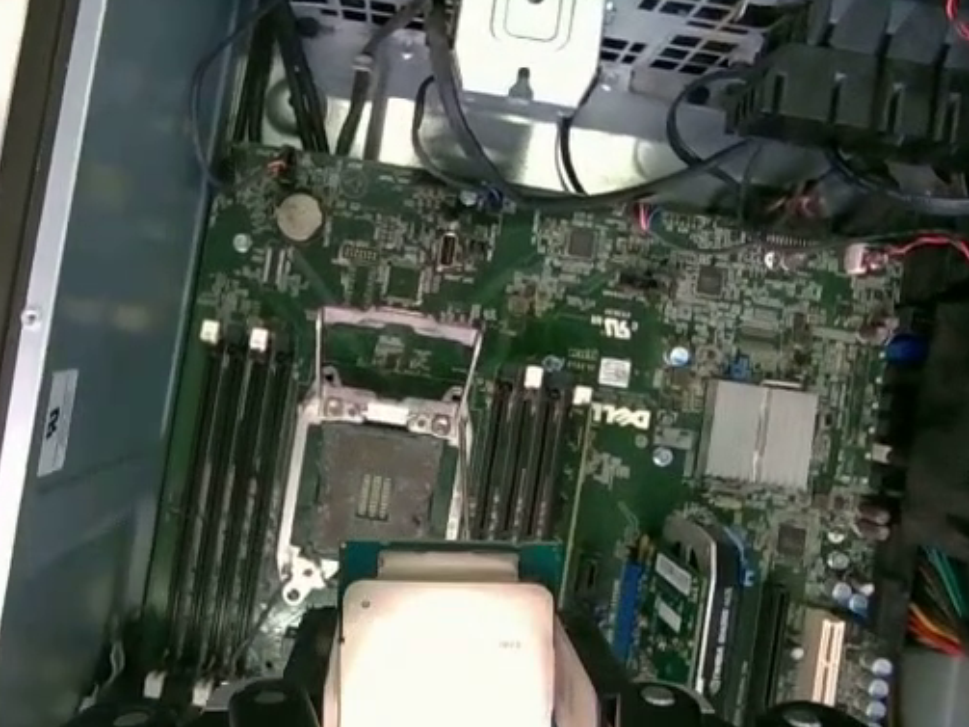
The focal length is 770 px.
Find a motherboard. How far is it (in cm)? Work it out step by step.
Pixel: (634, 386)
Edge pixels: (178, 408), (869, 464)
Apparent size = √((869 - 178)² + (464 - 408)²) = 693 px
True size ≈ 30.2 cm
Depth = focal length · true size / apparent size = 770 · 30.2 / 693 = 33.6 cm
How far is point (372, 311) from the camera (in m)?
0.33
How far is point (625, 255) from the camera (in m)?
0.33
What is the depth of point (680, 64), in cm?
33.4
